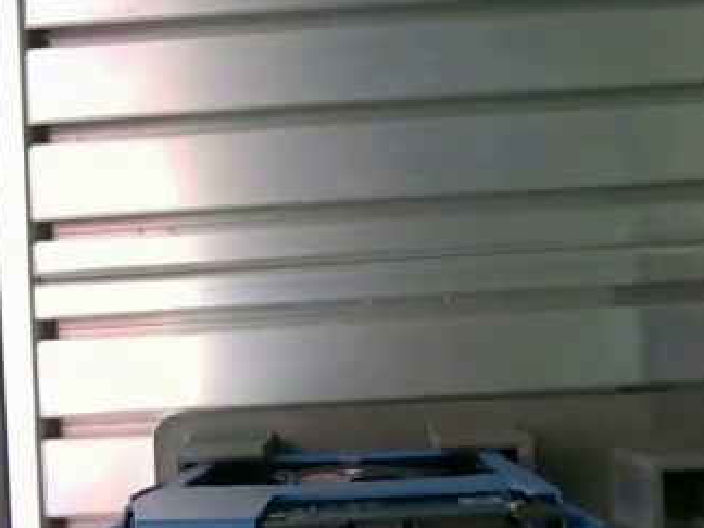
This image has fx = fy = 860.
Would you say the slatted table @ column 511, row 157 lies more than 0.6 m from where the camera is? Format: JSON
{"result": false}
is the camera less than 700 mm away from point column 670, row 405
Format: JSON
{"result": true}
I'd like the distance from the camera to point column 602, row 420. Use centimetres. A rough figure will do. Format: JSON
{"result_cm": 33}
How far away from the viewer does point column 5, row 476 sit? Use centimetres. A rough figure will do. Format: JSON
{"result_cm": 34}
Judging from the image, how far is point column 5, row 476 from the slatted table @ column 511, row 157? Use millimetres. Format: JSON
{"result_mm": 240}
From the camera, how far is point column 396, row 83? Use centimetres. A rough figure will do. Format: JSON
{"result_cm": 35}
